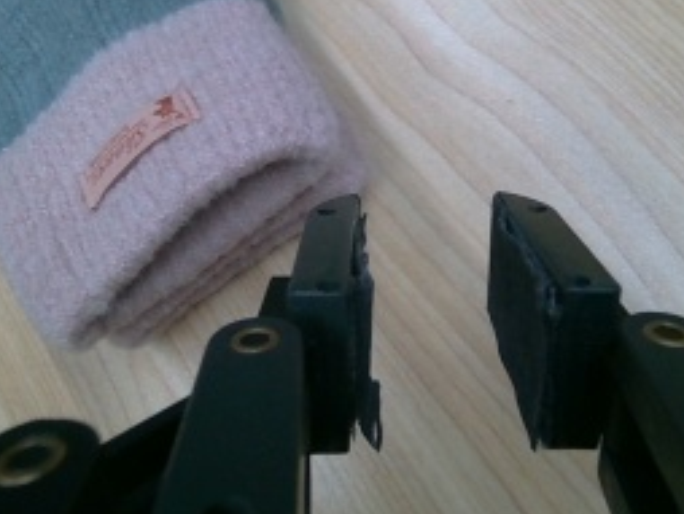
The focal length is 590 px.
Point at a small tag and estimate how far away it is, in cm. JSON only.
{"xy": [171, 114], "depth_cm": 12.4}
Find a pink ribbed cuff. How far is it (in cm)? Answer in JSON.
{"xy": [117, 265], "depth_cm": 11.7}
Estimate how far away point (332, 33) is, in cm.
17.3
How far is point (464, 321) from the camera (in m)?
0.150
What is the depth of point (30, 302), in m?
0.121
